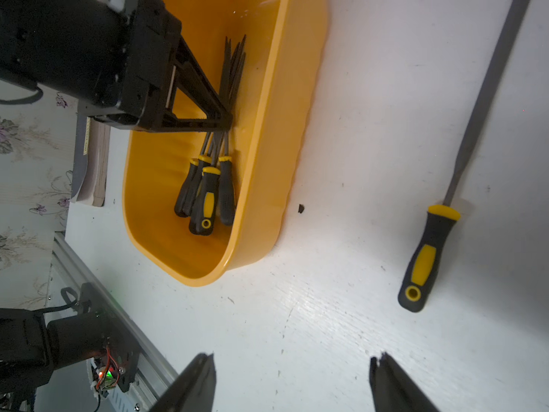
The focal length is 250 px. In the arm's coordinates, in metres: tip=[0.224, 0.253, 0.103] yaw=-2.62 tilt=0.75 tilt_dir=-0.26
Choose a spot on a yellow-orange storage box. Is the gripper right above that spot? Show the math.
Yellow-orange storage box: pixel (300, 117)
Where the gripper would land: (365, 308)
Offset right in the picture ≈ -0.041 m
Offset up in the picture ≈ 0.129 m
Picture right, in the arm's axes = (cos(yaw), sin(yaw)) = (cos(-2.62), sin(-2.62)) = (-0.867, -0.498)
Picture up, in the arm's axes = (-sin(yaw), cos(yaw)) = (0.498, -0.867)
Move = offset right * picture right + offset up * picture up = -0.041 * (-0.867, -0.498) + 0.129 * (0.498, -0.867) = (0.100, -0.091) m
Target = tip + move = (0.224, 0.253) + (0.100, -0.091) = (0.324, 0.162) m
Length of the move = sqrt(0.100^2 + (-0.091)^2) = 0.135 m
Lined up (within 0.02 m)? 0.135 >= 0.02, so no
